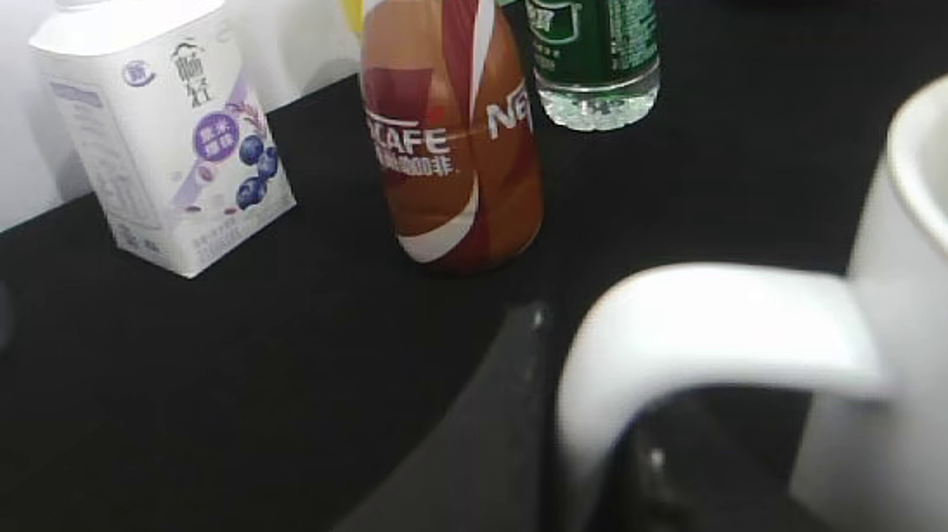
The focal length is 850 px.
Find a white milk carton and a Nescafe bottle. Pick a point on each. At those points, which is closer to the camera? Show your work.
White milk carton: at (158, 125), depth ≈ 30.7 cm
Nescafe bottle: at (441, 82), depth ≈ 27.3 cm
Compare the depths: 27.3 < 30.7
Closer: Nescafe bottle
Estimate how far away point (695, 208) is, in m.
0.33
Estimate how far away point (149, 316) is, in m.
0.31
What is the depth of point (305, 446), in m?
0.25
